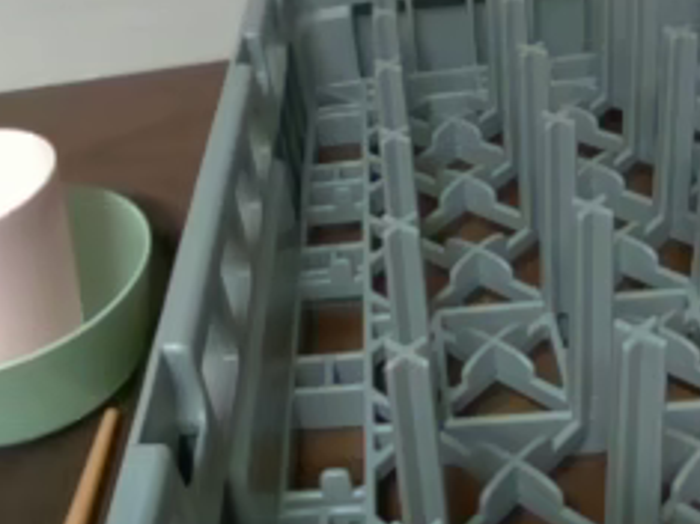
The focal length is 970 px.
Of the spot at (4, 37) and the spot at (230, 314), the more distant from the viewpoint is the spot at (4, 37).
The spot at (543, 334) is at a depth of 0.357 meters.
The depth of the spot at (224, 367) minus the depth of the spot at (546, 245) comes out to -0.114 meters.
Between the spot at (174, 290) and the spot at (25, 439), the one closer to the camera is the spot at (174, 290).
